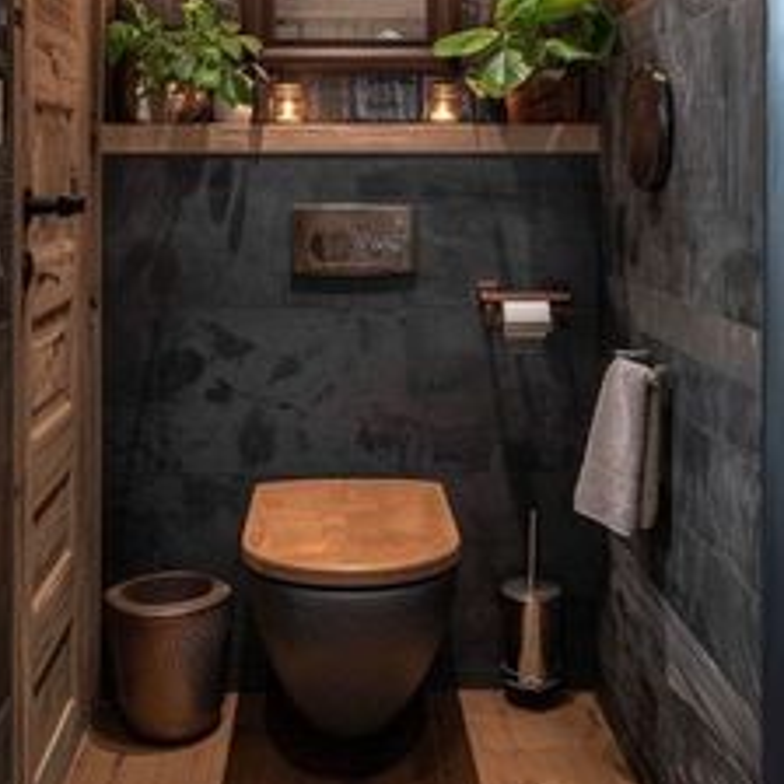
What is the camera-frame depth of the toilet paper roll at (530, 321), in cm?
280.5
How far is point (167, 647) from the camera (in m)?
2.650
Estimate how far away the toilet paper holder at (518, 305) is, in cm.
290.2
